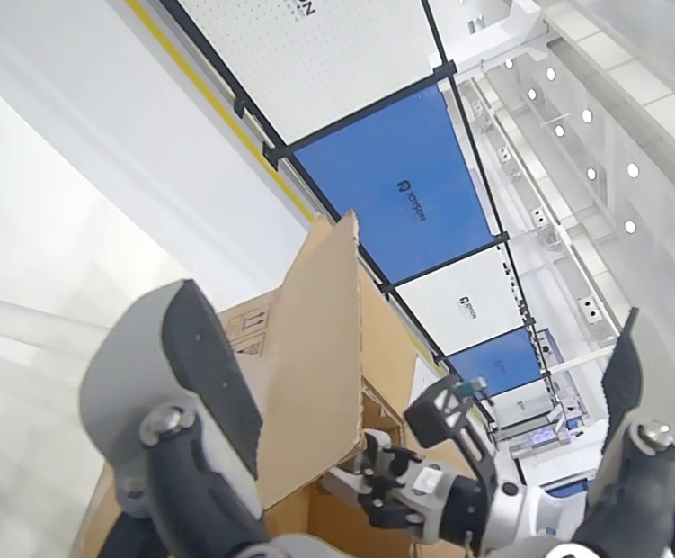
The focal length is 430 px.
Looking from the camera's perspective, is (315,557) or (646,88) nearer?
(315,557)

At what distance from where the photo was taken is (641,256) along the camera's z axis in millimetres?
6024

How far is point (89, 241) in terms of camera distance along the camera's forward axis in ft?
1.594

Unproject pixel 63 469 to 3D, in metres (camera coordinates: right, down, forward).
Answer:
(-0.218, 0.152, 0.369)

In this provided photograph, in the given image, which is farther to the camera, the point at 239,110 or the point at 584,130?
the point at 584,130

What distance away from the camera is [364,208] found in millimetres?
2900

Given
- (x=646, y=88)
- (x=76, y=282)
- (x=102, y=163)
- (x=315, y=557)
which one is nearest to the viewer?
(x=315, y=557)

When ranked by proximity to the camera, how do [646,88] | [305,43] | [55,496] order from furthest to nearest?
[646,88] > [305,43] > [55,496]

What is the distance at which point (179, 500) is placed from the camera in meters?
0.071

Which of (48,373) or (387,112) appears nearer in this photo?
(48,373)

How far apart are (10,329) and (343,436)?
316 millimetres

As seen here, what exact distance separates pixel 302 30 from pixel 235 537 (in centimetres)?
238.2

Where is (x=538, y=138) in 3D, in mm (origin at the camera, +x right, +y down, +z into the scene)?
(3653, -2592, 7400)

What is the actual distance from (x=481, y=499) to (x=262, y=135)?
8.240 ft

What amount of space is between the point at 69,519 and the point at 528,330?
4.161m

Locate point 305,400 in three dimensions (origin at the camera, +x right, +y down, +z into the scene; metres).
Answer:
(-0.019, 0.075, 0.267)

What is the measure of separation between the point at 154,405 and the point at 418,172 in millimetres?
2767

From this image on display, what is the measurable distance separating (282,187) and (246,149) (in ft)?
1.030

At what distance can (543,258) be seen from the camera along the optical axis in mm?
6682

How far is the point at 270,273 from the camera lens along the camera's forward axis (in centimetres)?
212.1

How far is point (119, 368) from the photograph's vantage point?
0.089 meters

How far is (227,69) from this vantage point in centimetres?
222.9

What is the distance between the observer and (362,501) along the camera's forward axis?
14.45 inches
